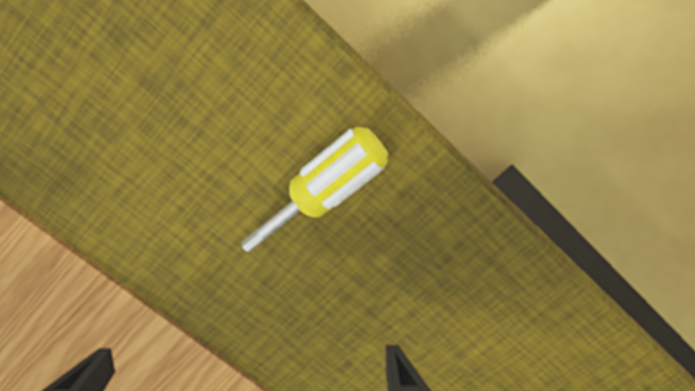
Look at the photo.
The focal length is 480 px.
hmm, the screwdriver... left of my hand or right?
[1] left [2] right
2

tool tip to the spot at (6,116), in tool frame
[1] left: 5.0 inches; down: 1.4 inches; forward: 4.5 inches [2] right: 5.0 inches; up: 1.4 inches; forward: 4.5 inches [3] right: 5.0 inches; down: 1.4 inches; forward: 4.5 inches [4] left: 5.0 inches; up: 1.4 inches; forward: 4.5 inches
4

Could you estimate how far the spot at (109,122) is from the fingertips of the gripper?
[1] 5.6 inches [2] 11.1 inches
1

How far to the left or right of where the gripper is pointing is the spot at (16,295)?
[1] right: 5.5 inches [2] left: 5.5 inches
2

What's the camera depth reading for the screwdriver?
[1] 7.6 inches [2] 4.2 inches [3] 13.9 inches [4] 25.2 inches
1

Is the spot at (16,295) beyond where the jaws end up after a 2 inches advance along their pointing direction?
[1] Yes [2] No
1

